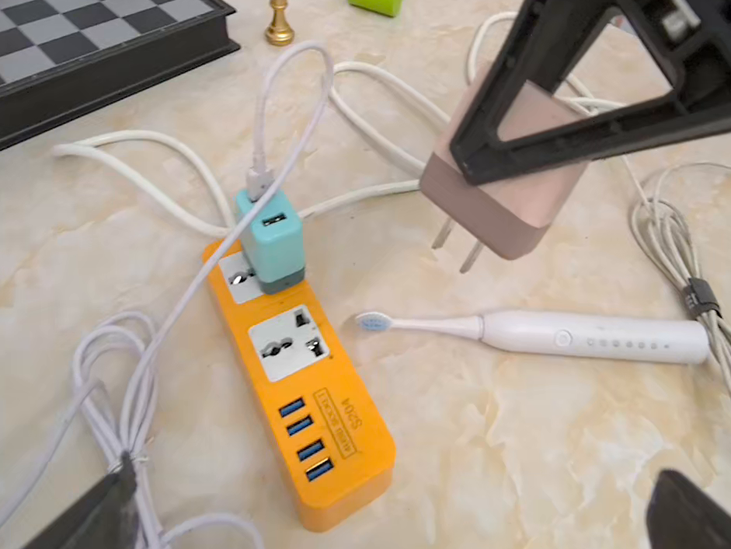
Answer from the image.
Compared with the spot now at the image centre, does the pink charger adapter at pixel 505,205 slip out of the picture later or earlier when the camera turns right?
later
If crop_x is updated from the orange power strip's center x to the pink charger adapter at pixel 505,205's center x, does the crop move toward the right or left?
right
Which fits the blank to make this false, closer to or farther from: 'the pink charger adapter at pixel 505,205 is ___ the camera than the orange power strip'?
farther from
